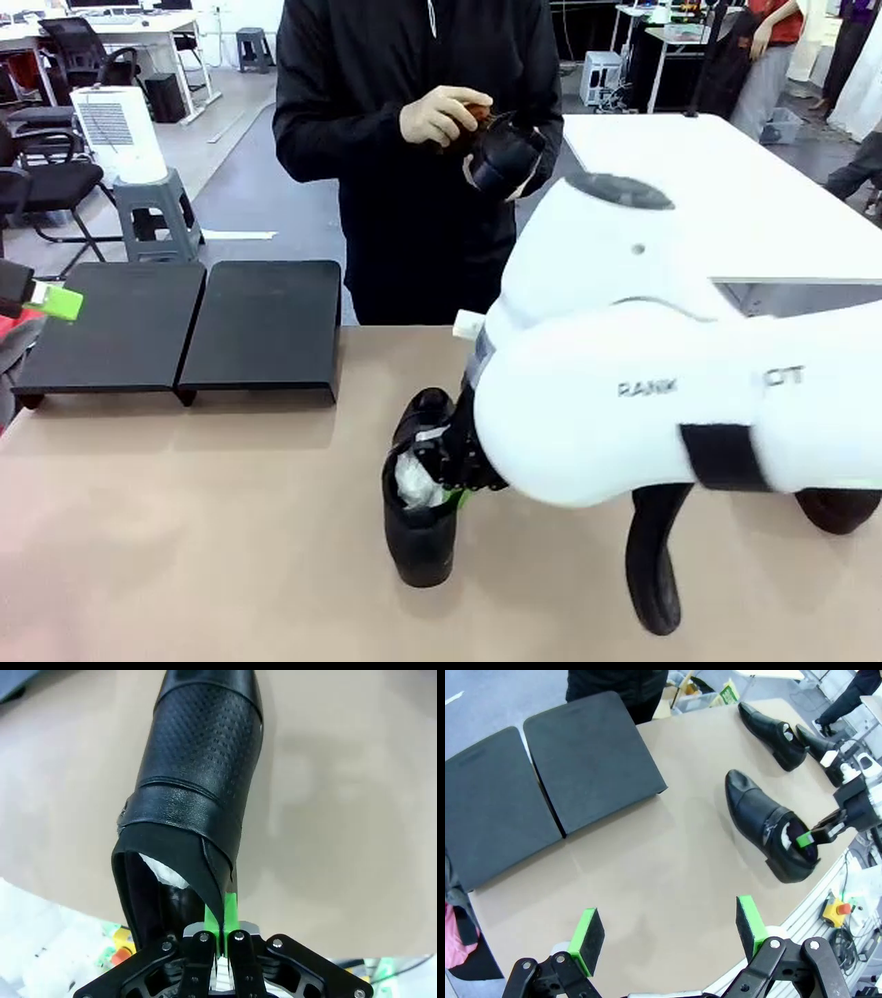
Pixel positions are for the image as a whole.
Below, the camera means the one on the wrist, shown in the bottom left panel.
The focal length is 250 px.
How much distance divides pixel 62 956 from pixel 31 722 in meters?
0.484

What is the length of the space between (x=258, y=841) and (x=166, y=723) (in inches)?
6.44

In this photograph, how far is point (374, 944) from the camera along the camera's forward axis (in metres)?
0.254

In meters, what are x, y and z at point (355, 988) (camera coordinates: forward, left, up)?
(0.070, -0.051, -0.056)

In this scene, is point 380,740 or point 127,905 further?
point 380,740

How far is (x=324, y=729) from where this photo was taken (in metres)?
0.205

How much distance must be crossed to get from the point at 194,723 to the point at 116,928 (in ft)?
1.803

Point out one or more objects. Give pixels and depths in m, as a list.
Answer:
- shoe [199,772]: 0.115 m

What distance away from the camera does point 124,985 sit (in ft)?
0.247

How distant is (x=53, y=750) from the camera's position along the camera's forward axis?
0.962 feet

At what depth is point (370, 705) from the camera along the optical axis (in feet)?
0.604

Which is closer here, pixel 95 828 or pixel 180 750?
pixel 180 750

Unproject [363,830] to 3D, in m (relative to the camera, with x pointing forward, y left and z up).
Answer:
(0.223, -0.147, 0.008)

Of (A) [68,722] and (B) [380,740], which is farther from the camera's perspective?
(A) [68,722]

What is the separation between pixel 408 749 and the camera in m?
0.185

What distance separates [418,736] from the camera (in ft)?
0.581

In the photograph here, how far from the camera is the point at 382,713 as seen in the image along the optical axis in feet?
0.600

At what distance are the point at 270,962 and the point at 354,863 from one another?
0.187 metres
